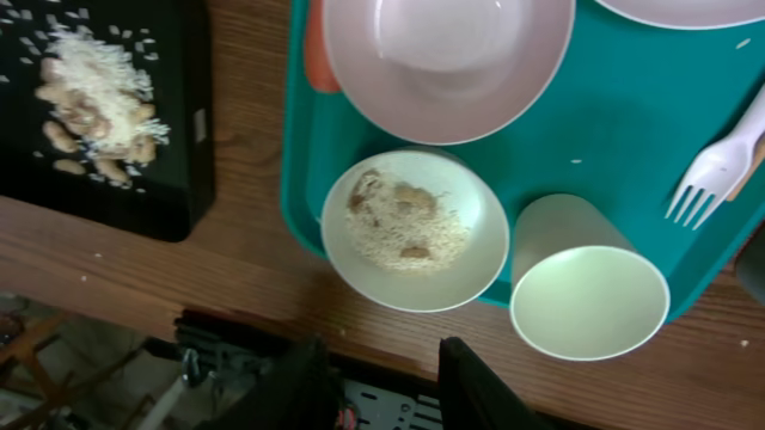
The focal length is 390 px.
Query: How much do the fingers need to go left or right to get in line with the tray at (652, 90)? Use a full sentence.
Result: Lining my fingers up with the tray at (652, 90) takes a sideways move of 6.1 inches right.
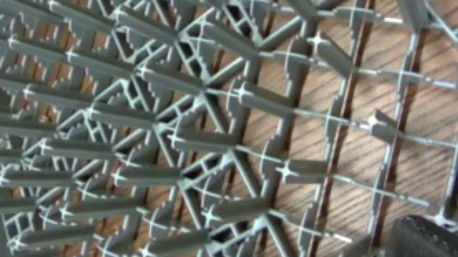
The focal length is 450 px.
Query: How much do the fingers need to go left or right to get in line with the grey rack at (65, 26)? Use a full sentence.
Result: Lining my fingers up with the grey rack takes a sideways move of 4.7 inches left.
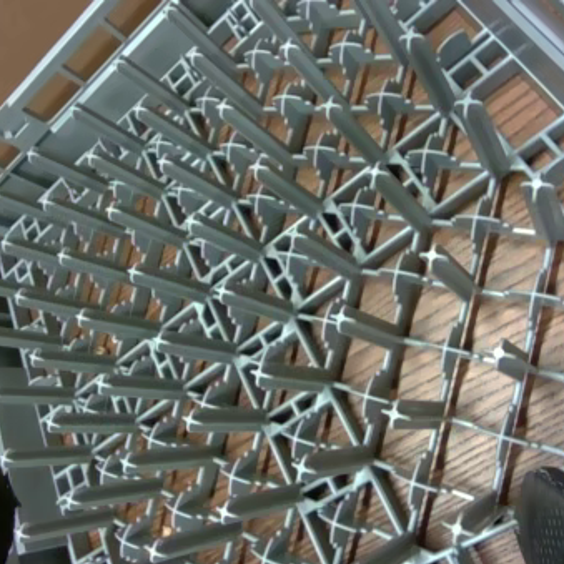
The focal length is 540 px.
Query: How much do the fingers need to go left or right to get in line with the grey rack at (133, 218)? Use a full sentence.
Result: Lining my fingers up with the grey rack takes a sideways move of 4.1 inches left.
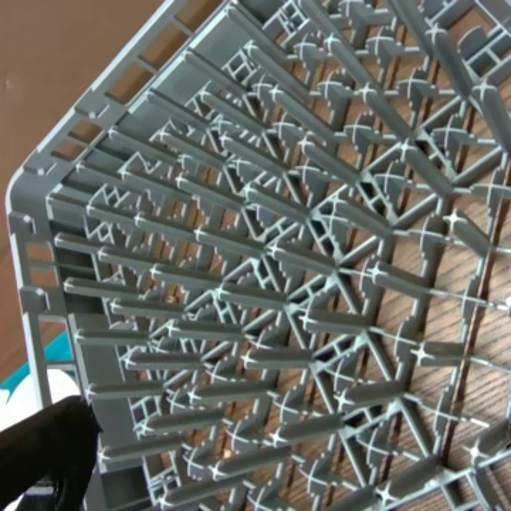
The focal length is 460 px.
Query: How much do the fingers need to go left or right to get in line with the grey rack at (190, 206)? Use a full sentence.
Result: Lining my fingers up with the grey rack takes a sideways move of 4.9 inches left.
